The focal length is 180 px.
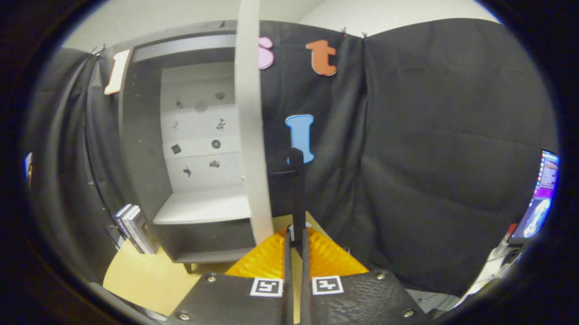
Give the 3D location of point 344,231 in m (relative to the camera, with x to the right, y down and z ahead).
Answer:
(0.437, 0.639, 1.324)

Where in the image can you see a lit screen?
[540, 196]

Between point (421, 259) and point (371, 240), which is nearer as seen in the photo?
point (421, 259)

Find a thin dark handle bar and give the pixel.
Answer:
[298,190]

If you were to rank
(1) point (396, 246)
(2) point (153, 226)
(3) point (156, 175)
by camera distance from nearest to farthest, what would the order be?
(2) point (153, 226) → (3) point (156, 175) → (1) point (396, 246)

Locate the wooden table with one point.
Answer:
(145, 279)

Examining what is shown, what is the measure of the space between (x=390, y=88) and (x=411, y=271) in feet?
4.104

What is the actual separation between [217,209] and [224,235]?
0.651 feet

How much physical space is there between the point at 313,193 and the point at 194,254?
2.594 ft

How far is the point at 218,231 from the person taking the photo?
0.645 meters

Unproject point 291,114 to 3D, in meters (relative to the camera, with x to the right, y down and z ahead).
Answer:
(0.007, -0.283, 0.901)

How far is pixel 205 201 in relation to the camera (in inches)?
22.12

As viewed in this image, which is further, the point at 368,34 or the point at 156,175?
the point at 368,34

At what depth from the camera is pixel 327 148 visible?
1007mm

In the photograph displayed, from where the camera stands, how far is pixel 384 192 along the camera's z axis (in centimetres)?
92.6

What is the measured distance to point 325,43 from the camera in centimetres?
78.8

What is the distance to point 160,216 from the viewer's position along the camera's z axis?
43.8cm

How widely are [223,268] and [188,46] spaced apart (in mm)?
857

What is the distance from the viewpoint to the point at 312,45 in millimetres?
780

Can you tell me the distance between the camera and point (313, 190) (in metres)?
1.096

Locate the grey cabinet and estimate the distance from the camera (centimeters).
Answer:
(145, 135), 44.8 centimeters
